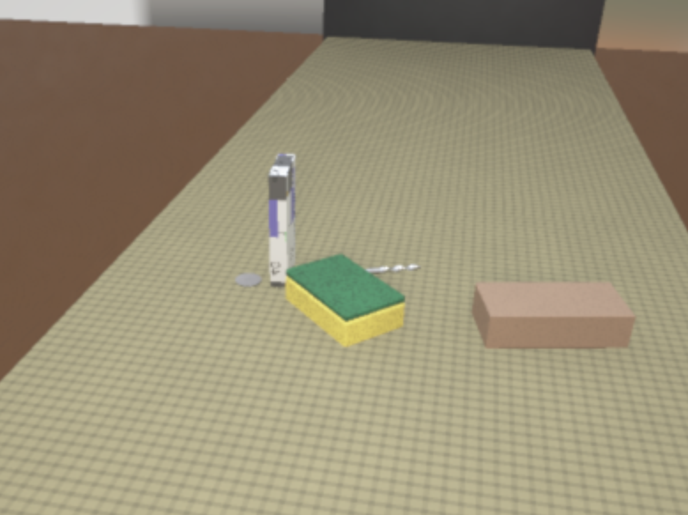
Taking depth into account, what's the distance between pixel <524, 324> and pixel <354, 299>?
0.134 m
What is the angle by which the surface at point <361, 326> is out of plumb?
1°
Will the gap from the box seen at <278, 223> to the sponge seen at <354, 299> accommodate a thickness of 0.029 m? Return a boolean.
False
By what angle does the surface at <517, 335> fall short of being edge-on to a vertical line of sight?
0°
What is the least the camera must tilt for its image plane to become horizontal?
63°
